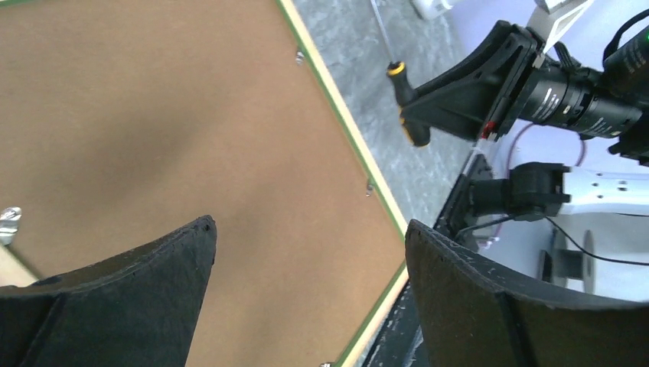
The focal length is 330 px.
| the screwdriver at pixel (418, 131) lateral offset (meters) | right: 0.106 |
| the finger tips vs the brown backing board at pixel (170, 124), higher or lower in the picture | lower |
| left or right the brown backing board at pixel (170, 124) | left |
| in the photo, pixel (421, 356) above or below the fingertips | below |
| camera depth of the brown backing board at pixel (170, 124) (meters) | 0.273 |
